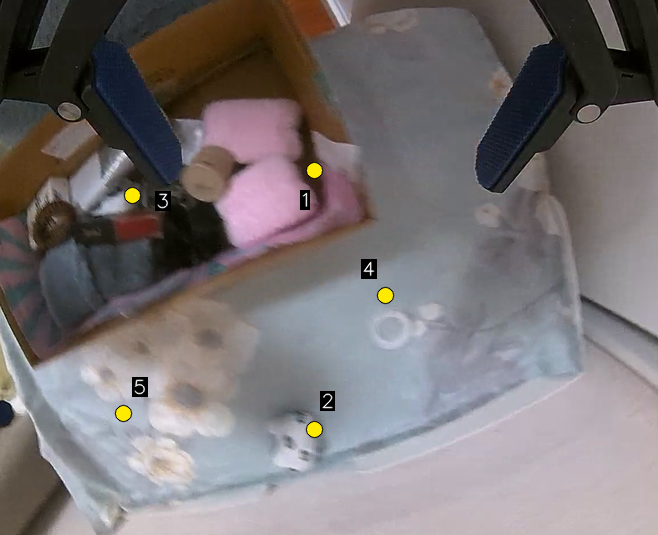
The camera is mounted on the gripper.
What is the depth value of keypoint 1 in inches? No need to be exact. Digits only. 11
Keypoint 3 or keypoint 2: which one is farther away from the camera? keypoint 2
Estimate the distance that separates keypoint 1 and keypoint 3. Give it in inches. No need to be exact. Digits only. 6
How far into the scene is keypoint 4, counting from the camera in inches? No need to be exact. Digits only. 13
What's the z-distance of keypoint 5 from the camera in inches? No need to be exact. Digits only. 15
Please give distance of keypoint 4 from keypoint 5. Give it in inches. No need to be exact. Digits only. 15
